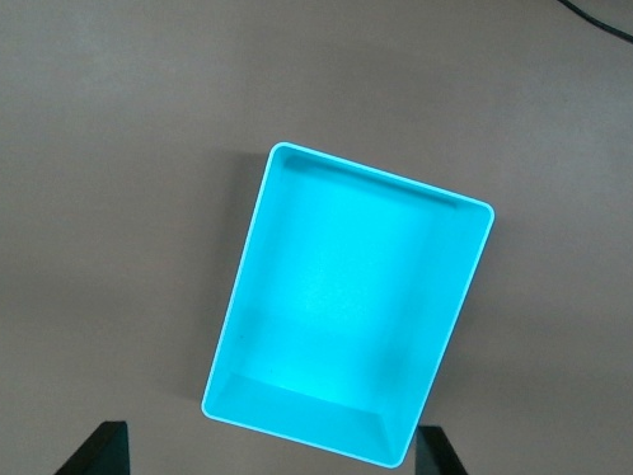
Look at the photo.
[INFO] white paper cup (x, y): no white paper cup visible
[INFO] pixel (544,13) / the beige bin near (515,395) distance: beige bin not found
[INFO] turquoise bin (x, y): (458,299)
